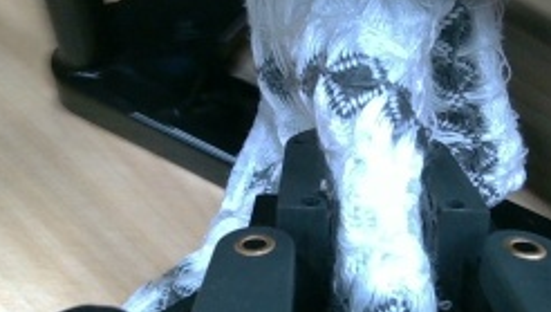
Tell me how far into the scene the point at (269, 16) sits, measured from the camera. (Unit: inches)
~4.0 in
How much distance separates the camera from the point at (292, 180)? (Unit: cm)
~8.6 cm
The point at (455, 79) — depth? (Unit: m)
~0.099 m
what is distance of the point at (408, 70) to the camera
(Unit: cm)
~8.9 cm
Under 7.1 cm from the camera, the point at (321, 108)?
No
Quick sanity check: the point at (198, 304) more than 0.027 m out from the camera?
Yes
